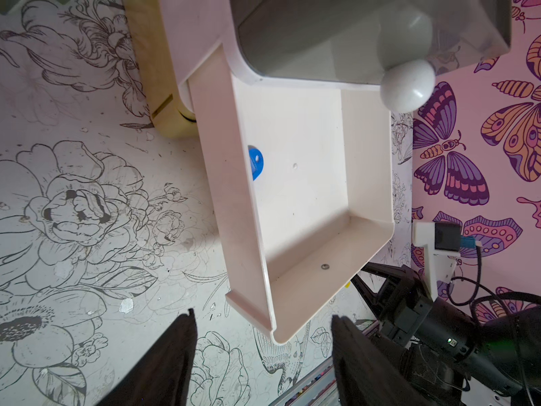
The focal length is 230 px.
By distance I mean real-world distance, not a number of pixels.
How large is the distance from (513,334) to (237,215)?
32.5 cm

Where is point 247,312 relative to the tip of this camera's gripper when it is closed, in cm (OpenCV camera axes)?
(-1.5, 2.2, 6.2)

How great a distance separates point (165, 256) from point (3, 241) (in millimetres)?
108

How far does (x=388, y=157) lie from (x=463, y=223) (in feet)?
1.796

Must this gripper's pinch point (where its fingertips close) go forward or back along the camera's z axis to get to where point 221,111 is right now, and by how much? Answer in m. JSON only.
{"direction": "forward", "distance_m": 0.019}

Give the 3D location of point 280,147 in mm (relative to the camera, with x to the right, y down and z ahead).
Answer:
(8, -46, 201)

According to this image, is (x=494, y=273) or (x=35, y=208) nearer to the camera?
(x=35, y=208)

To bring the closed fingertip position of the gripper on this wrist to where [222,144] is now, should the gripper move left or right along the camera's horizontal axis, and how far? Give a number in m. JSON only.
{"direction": "left", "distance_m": 0.024}

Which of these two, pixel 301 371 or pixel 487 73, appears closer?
pixel 301 371

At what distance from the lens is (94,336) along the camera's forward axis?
185mm

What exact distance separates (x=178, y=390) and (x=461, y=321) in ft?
1.128

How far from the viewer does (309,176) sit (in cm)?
23.2

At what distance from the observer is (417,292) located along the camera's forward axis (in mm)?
284

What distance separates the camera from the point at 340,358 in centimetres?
8.0

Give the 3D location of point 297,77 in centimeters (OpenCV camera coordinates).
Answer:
(1.3, -5.8, 11.1)

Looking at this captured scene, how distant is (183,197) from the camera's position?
22.8 cm

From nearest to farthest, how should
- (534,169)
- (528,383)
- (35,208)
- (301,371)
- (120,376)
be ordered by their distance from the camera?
(35,208)
(120,376)
(528,383)
(301,371)
(534,169)

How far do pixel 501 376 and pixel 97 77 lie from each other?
493 millimetres

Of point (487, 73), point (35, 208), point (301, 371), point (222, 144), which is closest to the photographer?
point (222, 144)

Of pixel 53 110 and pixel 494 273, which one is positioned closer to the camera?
pixel 53 110

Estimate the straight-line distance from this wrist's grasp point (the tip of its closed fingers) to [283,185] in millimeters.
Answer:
131

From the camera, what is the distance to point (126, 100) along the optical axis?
0.193 m

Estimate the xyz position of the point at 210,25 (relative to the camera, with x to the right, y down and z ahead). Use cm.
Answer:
(-2.6, -7.1, 9.6)

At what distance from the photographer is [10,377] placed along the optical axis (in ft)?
0.510

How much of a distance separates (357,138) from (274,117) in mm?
112

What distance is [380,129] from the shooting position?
0.781 feet

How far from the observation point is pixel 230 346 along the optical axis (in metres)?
0.271
